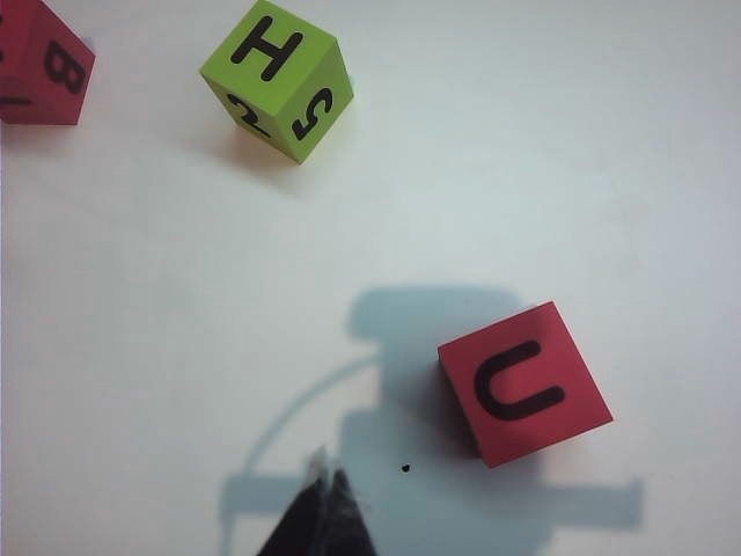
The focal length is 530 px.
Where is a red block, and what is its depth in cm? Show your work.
Pixel: (528, 394)
Edges: (498, 322), (548, 444)
Span in pixels = sqrt((548 - 498)^2 + (444 - 322)^2) = 132 px
Real span: about 4.9 cm
Depth = focal length * real span / span in pixels = 530 * 4.9 / 132 = 19.7 cm
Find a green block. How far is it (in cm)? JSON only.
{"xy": [276, 74], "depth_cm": 25.6}
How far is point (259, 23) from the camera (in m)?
0.265
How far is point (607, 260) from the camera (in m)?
0.262
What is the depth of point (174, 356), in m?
0.277
